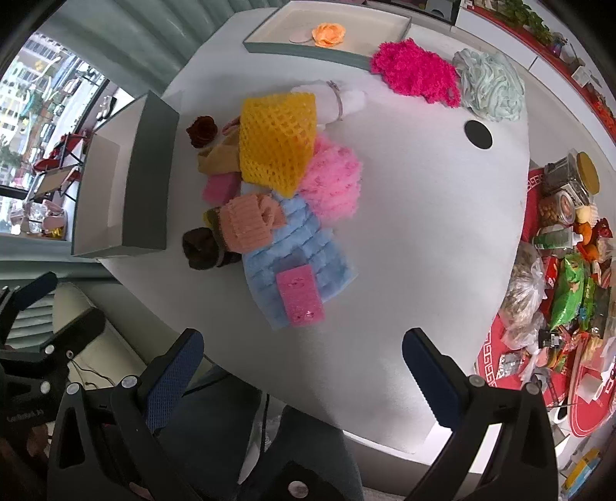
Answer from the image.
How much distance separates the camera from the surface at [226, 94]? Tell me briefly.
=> From where the picture was taken, the surface at [226, 94] is about 33.9cm away.
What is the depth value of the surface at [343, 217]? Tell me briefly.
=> The surface at [343, 217] has a depth from the camera of 29.5cm.
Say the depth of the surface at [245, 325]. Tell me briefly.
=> The camera sees the surface at [245, 325] at a depth of 32.2cm.
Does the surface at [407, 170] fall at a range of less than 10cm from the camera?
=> no
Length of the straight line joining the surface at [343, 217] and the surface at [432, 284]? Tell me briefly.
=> Between the surface at [343, 217] and the surface at [432, 284], the distance is 14.4cm.
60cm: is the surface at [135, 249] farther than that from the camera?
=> no
